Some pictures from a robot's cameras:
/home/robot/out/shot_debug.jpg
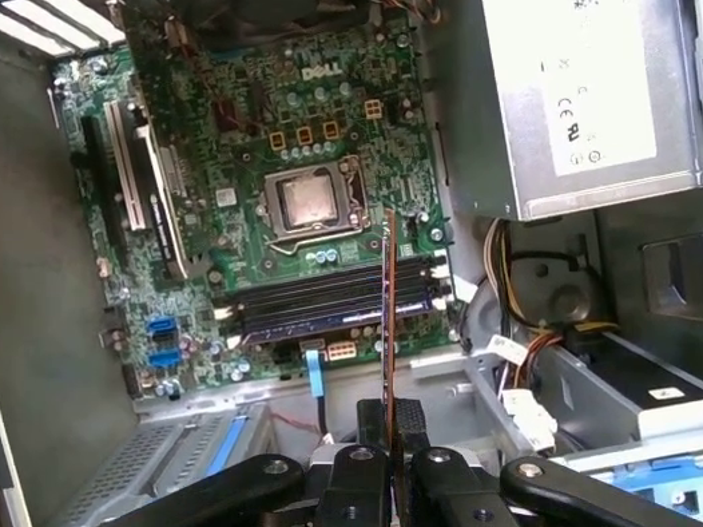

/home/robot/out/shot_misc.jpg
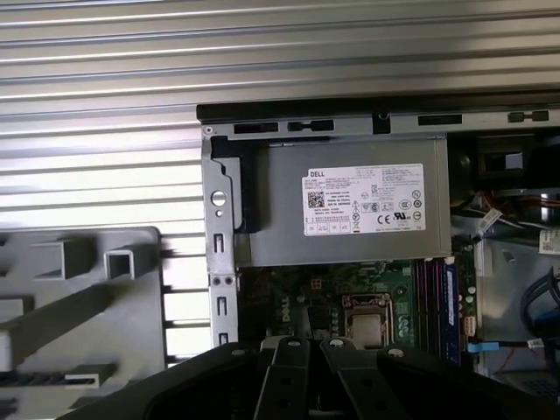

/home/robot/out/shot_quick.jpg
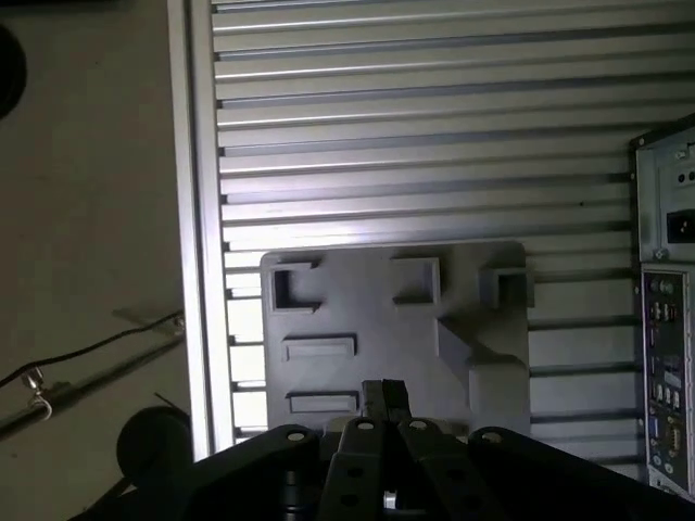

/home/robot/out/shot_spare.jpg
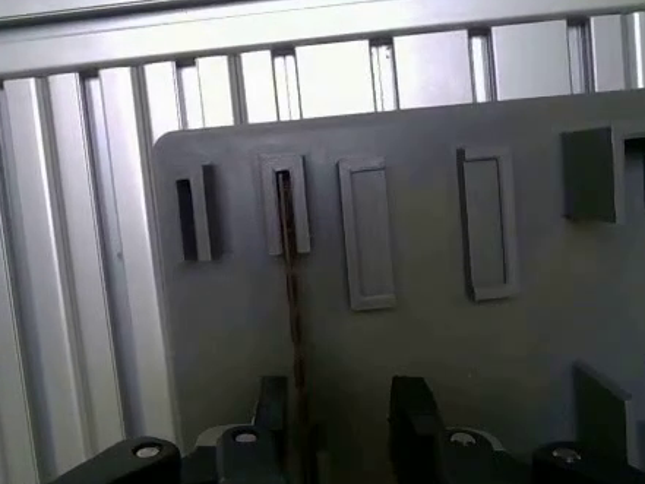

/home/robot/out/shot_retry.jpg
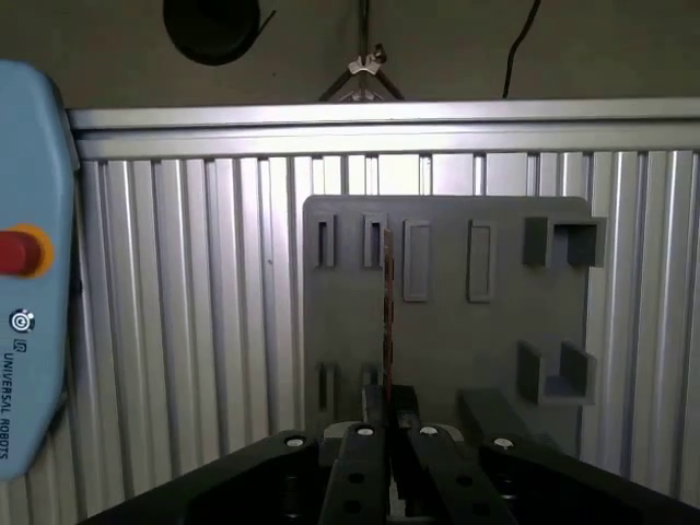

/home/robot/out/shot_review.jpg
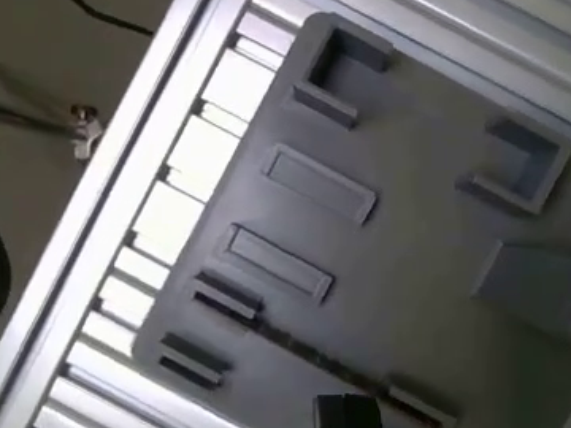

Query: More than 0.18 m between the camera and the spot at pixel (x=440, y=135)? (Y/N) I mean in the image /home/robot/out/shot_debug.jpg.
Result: Y
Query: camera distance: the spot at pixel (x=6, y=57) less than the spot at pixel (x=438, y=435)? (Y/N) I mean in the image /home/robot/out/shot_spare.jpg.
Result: N
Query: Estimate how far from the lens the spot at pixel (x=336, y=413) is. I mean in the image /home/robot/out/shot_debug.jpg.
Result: 0.399 m
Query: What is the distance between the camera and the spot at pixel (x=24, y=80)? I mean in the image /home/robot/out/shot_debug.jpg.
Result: 0.329 m
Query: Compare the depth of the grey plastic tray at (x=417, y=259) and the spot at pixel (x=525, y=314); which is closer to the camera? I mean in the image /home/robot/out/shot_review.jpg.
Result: The spot at pixel (x=525, y=314)
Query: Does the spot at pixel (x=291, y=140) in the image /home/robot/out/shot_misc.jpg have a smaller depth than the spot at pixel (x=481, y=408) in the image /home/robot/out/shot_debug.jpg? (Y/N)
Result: Y
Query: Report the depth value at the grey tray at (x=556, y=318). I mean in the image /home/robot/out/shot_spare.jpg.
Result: 0.236 m
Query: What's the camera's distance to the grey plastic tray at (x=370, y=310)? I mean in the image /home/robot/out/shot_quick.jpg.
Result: 0.351 m
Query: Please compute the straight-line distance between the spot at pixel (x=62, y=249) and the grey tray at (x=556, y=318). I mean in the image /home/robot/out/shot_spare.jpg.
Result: 0.203 m
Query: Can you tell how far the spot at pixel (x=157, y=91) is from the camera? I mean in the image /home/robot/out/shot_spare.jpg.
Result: 0.229 m
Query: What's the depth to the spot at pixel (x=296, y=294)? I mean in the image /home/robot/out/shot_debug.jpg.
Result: 0.365 m
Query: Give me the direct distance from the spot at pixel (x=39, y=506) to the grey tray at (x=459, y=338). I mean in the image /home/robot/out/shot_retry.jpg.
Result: 0.362 m
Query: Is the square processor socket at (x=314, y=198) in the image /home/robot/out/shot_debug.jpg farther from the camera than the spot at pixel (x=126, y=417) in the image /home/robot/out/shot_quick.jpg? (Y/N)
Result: N
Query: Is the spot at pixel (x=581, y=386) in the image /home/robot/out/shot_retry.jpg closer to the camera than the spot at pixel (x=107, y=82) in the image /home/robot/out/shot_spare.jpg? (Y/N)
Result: N
